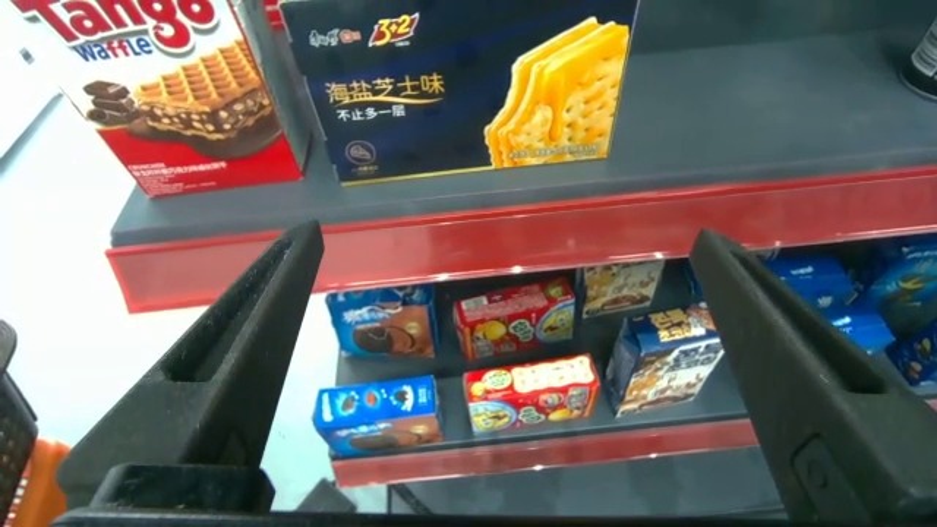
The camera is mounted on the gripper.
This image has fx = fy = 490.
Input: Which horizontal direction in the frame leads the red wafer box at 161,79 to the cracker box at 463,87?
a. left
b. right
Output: b
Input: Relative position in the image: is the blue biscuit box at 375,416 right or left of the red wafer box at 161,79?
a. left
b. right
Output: b
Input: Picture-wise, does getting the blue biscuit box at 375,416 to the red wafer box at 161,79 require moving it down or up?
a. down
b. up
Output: b
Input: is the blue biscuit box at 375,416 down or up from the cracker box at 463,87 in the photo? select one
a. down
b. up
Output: a
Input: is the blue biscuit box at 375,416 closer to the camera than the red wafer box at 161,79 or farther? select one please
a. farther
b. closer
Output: a
